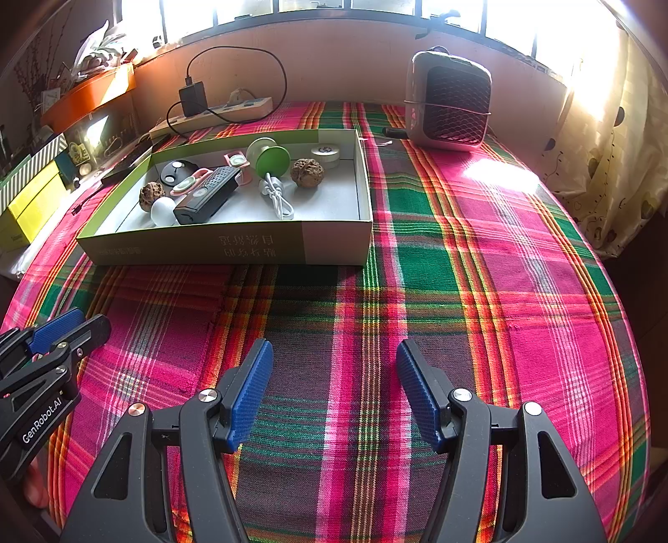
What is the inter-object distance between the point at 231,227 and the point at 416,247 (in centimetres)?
12.0

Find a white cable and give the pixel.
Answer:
(277, 198)

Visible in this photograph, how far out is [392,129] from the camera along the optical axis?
12.06 inches

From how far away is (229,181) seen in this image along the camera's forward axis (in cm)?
19.2

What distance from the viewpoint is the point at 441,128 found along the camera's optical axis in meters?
0.25

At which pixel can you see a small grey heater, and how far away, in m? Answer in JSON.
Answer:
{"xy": [448, 102], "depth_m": 0.227}

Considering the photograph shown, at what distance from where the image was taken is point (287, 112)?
387 mm

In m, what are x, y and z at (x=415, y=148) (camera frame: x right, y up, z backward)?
(0.106, 0.167, -0.283)

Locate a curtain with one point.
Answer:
(601, 167)

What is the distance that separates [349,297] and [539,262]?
0.548 ft

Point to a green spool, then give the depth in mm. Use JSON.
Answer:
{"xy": [272, 160], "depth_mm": 206}

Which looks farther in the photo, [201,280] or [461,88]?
[461,88]

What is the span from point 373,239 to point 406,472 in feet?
0.47

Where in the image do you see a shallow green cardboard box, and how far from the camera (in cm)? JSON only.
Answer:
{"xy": [200, 246], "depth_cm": 14.5}

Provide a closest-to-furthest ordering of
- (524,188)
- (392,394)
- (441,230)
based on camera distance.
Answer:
(392,394) → (441,230) → (524,188)

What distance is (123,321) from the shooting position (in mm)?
132

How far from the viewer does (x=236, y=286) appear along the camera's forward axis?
15.0 cm

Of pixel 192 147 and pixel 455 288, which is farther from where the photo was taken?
pixel 192 147

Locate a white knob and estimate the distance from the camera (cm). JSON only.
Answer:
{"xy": [163, 211], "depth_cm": 17.2}

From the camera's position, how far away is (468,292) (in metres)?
0.15

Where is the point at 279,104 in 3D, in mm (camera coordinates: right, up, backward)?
(-110, 365, -435)

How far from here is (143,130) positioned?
1.488ft

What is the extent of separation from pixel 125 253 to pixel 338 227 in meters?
0.16
